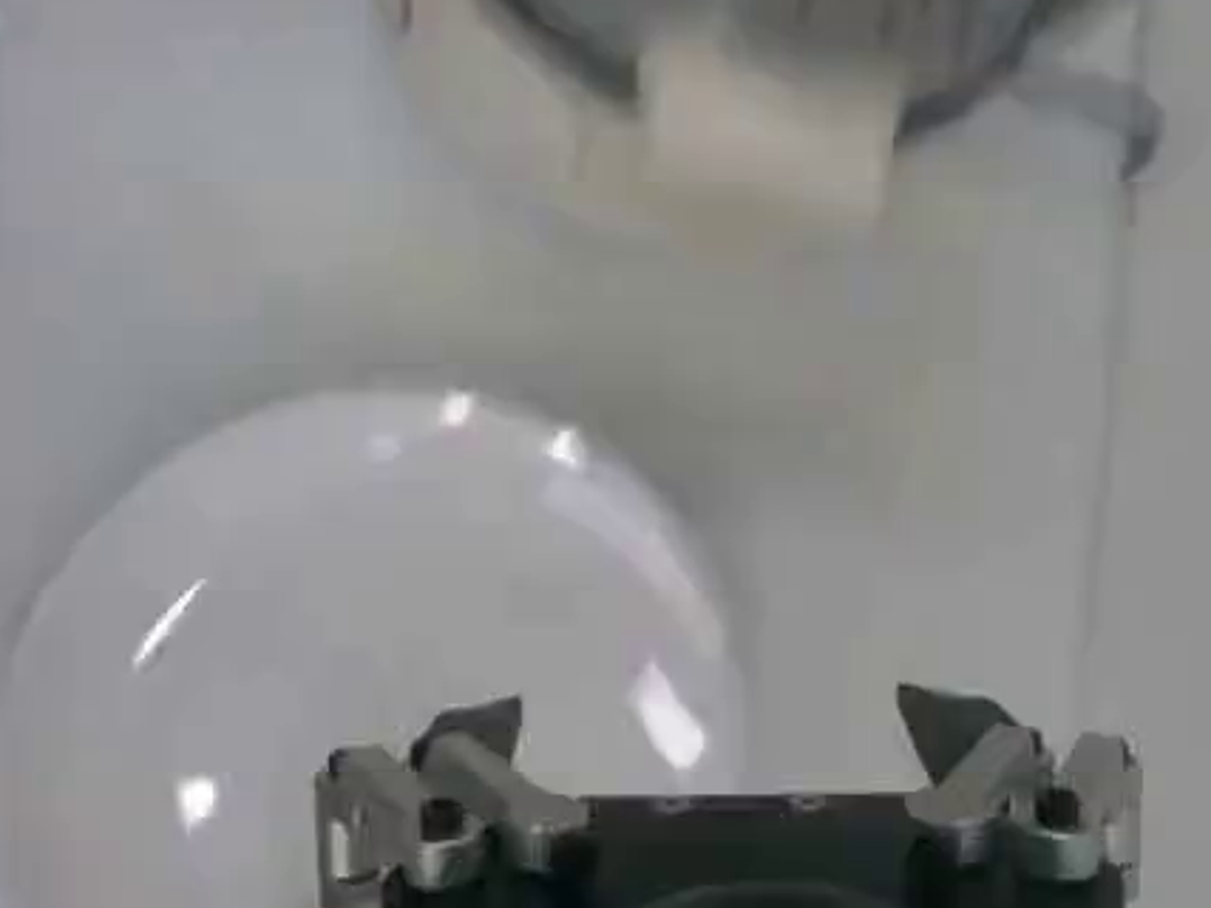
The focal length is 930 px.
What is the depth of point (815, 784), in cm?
48.3
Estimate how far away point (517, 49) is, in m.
0.317
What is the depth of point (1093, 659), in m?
0.528
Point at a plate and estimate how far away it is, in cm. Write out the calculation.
Position in the image: (327, 637)
Edges: (13, 790), (682, 525)
Size in pixels = √((682 - 13)² + (790 - 525)²) = 720 px
Actual size ≈ 29.7 cm
Distance = focal length · actual size / size in pixels = 930 · 29.7 / 720 = 38.4 cm
